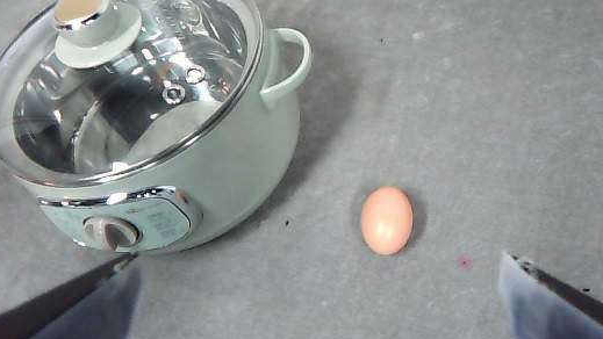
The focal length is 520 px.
**Suppose the image is mirrored so that its left and right trade places. Is the lid then on the left or right side?**
Right

**Which direction, left or right, is a sideways-moving arm going if it passes over the egg located at (x=387, y=216) before the lid?**
Left

**Would the claim that the egg located at (x=387, y=216) is larger than the lid be incorrect for the real objects?**
Yes

